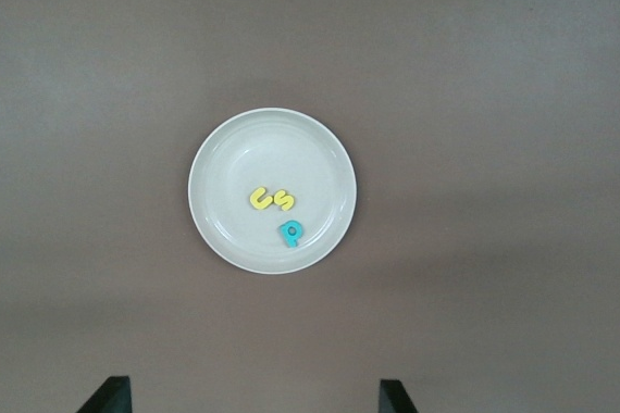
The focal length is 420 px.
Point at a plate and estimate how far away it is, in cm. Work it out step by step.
Pixel: (240, 170)
Endpoints: (212, 131), (332, 250)
Apparent size = sqrt((332 - 212)^2 + (250 - 131)^2) = 169 px
Actual size: about 20.1 cm
Distance = focal length * actual size / apparent size = 420 * 20.1 / 169 = 50.0 cm
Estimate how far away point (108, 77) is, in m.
0.486
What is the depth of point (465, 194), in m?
0.526
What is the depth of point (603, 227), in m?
0.539
